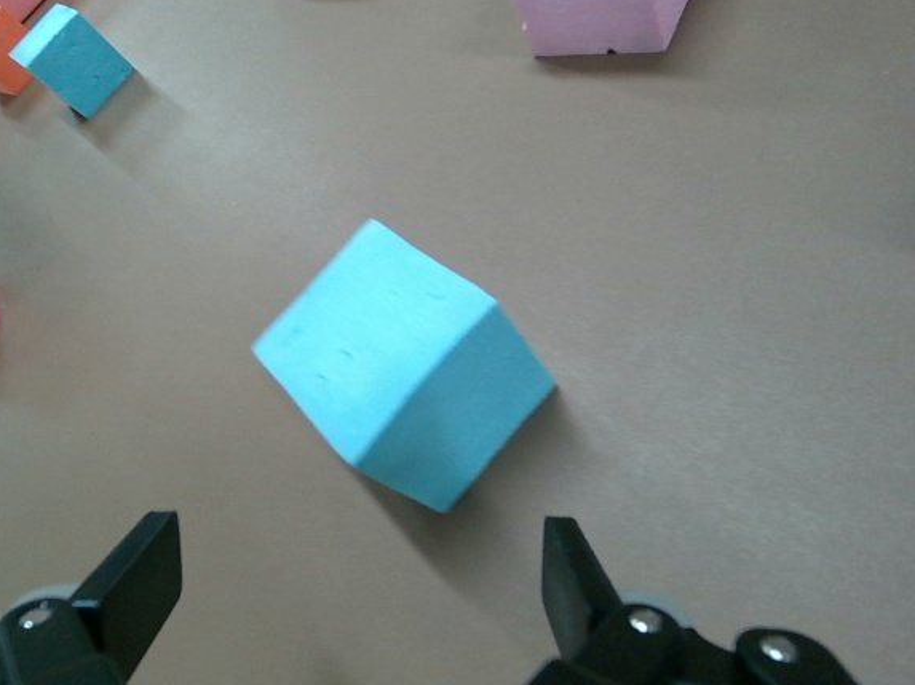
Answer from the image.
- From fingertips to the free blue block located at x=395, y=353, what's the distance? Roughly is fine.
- 5 cm.
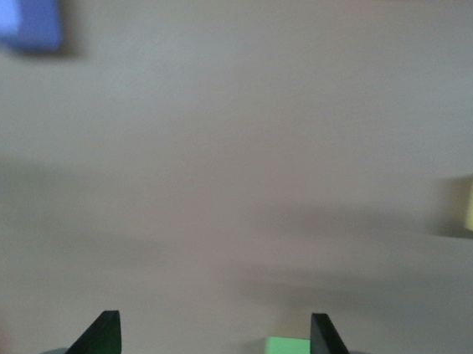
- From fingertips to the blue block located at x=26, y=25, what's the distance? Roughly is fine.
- 31 cm.
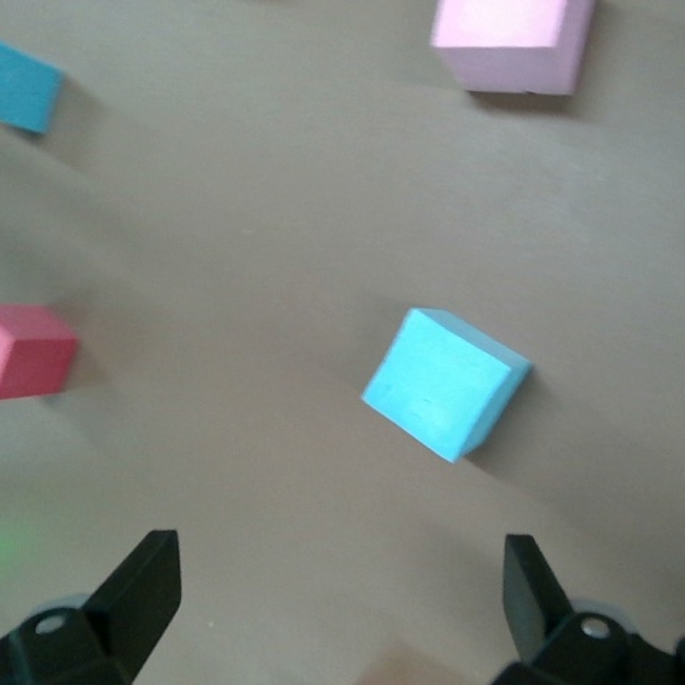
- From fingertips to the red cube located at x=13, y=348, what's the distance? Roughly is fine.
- 43 cm.
